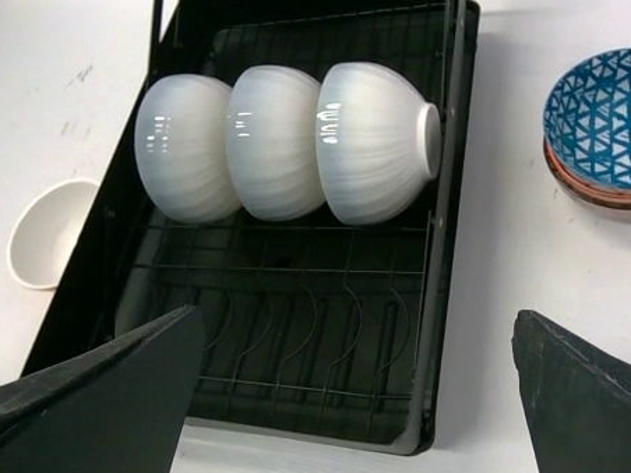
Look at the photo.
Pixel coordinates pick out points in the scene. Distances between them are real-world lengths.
pixel [155, 463] → pixel [446, 230] length: 0.301 m.
pixel [433, 402] range from camera: 0.355 m.
line length pixel [337, 381] to pixel [557, 76]: 0.347 m.
depth of pixel [155, 463]: 0.122 m.
closer: pixel [557, 76] or pixel [318, 356]: Pixel [318, 356].
